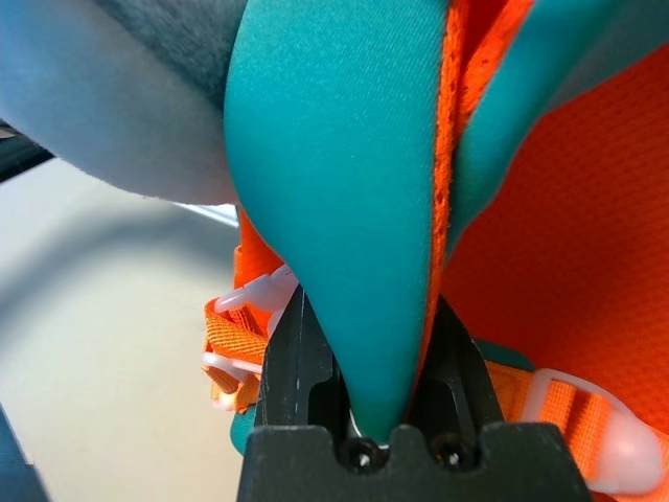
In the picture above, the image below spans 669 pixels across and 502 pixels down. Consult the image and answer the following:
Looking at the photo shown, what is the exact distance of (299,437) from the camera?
0.064 m

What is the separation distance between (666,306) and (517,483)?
0.287 ft

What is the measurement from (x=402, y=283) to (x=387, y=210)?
0.012 metres

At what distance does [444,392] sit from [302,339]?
0.029 meters

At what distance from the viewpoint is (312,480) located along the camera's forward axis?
0.059 meters

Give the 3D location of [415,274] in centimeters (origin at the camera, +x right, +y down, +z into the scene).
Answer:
(1.4, 0.4, 6.4)

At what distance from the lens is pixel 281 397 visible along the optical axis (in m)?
0.075

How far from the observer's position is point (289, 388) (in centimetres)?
7.5

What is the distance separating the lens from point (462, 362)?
80mm

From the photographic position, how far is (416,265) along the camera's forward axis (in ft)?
0.208

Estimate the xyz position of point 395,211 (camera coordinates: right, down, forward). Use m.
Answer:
(0.010, -0.006, 0.061)

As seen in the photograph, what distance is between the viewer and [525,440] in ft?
0.206

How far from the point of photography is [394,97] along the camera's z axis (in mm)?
55

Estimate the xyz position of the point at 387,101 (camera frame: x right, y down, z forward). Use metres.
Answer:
(0.008, -0.020, 0.055)

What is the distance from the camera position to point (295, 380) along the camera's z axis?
0.076 m

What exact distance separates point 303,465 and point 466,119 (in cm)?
5.5
